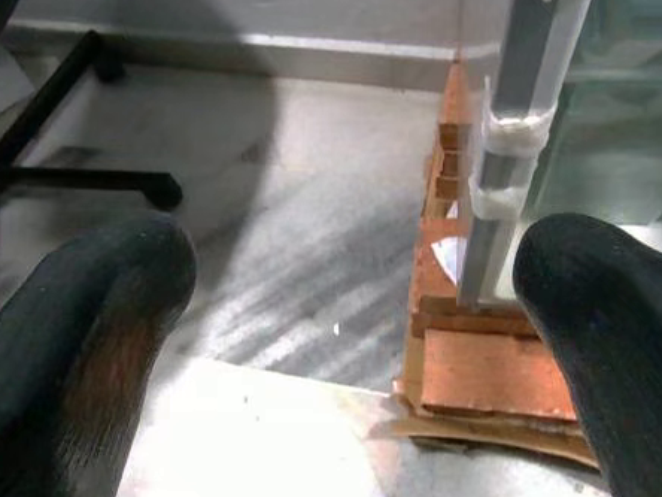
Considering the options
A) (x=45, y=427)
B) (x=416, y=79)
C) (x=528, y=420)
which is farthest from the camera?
(x=416, y=79)

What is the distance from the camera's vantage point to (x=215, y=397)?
0.832 meters

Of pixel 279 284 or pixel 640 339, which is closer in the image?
pixel 640 339

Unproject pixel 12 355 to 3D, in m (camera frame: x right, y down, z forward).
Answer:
(-0.032, 0.011, 0.061)

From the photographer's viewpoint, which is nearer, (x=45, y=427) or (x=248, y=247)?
(x=45, y=427)

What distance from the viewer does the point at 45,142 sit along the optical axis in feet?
3.332

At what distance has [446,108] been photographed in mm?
834

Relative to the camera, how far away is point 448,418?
0.741 m

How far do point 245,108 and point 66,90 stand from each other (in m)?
0.305

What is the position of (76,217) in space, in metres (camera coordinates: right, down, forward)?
(-0.411, -0.050, 0.952)

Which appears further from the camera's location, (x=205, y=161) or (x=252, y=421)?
(x=205, y=161)

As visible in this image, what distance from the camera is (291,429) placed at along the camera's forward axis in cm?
80.3

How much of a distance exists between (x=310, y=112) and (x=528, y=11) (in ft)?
2.446

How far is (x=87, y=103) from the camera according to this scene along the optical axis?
1039 millimetres

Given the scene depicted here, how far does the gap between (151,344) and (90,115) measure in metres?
1.048

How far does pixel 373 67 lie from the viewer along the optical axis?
37.00 inches

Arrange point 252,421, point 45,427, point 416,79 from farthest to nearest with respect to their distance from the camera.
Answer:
point 416,79, point 252,421, point 45,427

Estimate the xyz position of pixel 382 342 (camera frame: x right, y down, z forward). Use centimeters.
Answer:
(7.0, 12.8, 83.2)

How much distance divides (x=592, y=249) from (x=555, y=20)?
207mm

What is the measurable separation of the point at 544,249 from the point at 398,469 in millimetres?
731

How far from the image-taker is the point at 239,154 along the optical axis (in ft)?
3.165

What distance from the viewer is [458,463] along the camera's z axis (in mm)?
762

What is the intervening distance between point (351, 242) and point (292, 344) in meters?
0.170
